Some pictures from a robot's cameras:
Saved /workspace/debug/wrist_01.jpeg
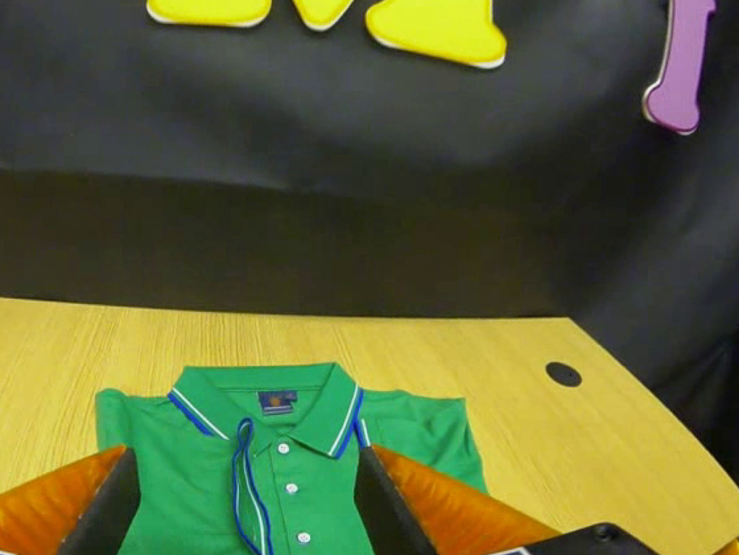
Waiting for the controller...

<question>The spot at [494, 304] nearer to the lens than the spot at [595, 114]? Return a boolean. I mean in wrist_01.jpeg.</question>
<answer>False</answer>
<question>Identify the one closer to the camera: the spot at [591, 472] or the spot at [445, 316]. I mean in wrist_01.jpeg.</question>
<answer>The closer one is the spot at [591, 472].</answer>
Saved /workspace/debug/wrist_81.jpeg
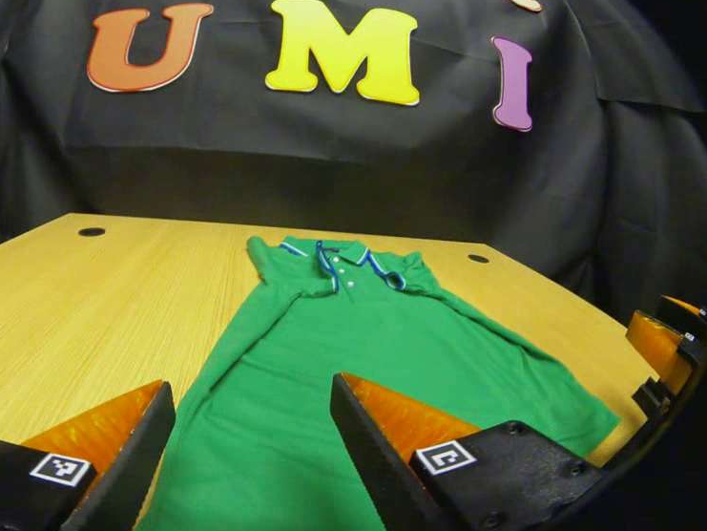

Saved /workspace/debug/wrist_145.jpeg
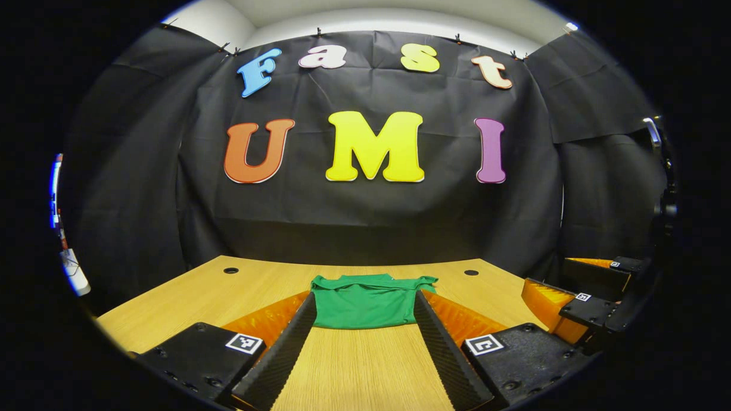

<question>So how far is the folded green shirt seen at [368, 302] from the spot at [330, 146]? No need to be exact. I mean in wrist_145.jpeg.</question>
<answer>Just about 52 cm.</answer>
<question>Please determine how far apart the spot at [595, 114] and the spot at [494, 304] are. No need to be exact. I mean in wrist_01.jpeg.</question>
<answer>It's about 31 cm.</answer>
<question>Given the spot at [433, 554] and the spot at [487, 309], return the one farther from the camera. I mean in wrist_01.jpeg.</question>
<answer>The spot at [487, 309] is further away.</answer>
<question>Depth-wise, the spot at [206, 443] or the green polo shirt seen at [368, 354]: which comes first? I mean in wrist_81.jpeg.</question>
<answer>The spot at [206, 443] is closer.</answer>
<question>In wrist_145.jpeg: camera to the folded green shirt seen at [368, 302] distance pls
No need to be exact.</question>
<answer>About 39 cm.</answer>
